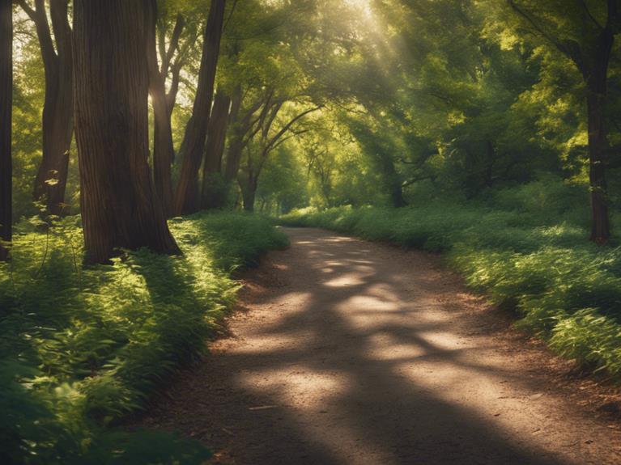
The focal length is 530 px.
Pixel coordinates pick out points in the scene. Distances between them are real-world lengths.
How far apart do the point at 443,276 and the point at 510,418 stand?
295 inches

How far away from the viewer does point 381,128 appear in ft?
87.7

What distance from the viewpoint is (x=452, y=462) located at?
3598 mm

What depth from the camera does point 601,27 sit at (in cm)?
1183

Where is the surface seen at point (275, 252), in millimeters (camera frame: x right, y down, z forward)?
(-1063, 621, 16409)

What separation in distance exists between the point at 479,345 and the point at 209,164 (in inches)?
608

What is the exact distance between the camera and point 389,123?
85.0 ft

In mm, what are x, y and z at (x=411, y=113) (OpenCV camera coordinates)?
(4061, -4770, 21179)

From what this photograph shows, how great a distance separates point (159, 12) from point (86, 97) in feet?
31.7

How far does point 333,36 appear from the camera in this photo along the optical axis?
19793 mm

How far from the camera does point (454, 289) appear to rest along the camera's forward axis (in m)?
10.1

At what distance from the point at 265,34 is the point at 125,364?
15.1 meters

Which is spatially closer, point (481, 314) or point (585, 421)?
point (585, 421)

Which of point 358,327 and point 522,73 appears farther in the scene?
point 522,73

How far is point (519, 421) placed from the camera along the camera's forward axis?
13.8ft

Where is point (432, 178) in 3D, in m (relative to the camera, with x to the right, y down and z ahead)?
(6.49, -2.88, 27.99)

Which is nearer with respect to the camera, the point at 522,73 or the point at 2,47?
the point at 2,47

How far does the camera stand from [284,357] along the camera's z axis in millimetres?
6312

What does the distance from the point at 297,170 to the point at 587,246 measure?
44.5 meters

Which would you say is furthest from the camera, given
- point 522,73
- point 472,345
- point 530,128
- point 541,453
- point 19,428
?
point 522,73

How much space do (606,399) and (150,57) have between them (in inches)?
547

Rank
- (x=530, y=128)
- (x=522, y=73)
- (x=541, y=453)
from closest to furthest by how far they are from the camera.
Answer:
(x=541, y=453), (x=530, y=128), (x=522, y=73)

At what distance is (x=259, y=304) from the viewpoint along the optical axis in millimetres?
9312
